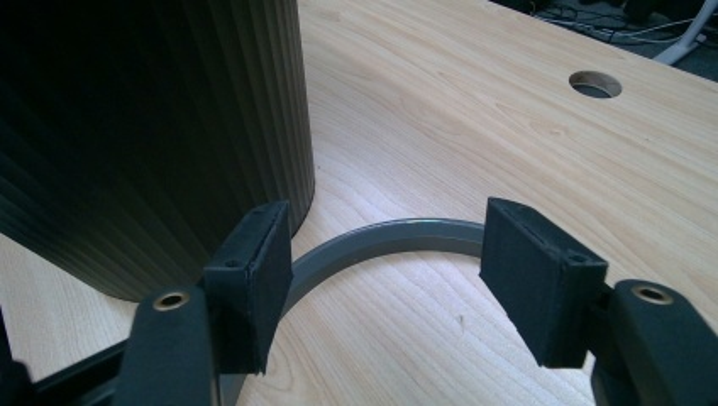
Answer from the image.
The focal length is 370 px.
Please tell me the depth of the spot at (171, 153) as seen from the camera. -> 154 millimeters
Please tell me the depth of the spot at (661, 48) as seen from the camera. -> 1596 millimeters
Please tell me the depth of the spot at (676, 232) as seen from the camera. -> 259 millimeters
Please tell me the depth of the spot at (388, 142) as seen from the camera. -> 330 millimeters
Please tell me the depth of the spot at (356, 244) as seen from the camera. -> 245 millimeters
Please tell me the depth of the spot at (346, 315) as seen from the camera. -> 231 millimeters
